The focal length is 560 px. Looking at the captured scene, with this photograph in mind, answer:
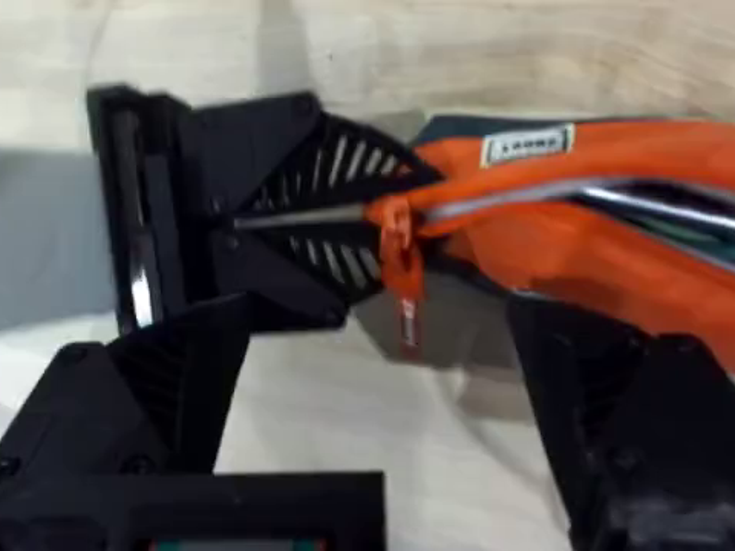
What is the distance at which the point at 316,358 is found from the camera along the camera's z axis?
1.070ft

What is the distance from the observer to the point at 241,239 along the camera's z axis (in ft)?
0.673

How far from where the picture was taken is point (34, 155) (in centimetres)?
17.3

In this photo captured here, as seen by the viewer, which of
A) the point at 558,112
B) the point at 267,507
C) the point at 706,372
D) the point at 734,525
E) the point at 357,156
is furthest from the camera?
the point at 558,112

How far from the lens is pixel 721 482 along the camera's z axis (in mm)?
145

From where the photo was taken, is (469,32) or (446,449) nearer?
(469,32)

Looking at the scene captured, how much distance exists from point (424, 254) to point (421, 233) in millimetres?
23

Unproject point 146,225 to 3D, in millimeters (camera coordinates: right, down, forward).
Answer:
(-76, -17, 193)

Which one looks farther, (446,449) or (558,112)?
(446,449)

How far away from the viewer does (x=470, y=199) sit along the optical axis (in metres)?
0.193

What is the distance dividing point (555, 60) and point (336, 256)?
146mm

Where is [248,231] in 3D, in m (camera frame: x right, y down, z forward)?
(-0.044, -0.016, 0.206)

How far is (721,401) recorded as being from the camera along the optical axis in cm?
16.7

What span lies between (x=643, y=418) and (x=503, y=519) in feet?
0.521

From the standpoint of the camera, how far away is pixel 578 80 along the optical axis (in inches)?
10.18

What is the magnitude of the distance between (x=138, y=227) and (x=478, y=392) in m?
0.187

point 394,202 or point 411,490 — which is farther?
point 411,490

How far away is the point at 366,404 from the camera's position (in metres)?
0.318

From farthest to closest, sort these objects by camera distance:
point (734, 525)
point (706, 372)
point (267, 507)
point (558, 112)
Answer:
point (558, 112) → point (706, 372) → point (734, 525) → point (267, 507)

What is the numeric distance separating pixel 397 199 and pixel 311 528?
134 mm

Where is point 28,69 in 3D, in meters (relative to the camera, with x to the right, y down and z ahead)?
(-0.229, -0.139, 0.378)

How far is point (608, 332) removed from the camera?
0.192 meters

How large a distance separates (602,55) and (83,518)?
264 millimetres
